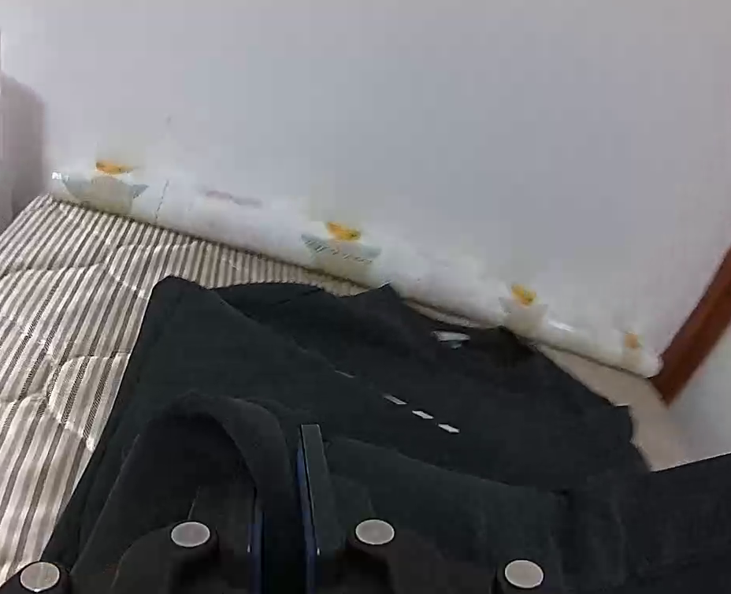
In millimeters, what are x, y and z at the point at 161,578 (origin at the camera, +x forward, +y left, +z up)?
(60, 29, -44)

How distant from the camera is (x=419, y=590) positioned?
6.5cm

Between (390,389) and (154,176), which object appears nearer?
(390,389)

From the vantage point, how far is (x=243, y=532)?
0.252ft

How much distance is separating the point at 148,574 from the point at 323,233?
44.8 cm

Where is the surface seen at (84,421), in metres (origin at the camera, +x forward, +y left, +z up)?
(0.241, 0.162, -0.074)

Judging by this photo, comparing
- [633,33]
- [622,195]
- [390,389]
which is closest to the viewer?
[390,389]

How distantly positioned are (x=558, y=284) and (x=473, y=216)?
0.551 feet

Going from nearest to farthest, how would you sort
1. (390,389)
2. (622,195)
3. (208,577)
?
(208,577) → (390,389) → (622,195)

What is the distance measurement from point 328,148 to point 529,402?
12.47 inches

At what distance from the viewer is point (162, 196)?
0.43 meters

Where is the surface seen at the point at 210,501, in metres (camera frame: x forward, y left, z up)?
(0.085, 0.029, -0.040)

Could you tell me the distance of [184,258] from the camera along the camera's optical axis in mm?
420

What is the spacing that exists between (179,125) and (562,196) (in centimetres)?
43.4

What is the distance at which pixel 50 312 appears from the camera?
0.29 m

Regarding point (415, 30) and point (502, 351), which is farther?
point (502, 351)

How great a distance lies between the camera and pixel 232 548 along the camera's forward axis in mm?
73

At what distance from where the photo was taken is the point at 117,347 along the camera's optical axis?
0.30 m

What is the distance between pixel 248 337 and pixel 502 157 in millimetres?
346

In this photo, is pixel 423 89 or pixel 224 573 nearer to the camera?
pixel 224 573

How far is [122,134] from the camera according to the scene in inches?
16.65

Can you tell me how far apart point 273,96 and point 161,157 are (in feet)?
0.43

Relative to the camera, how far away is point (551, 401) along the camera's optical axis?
0.46 m
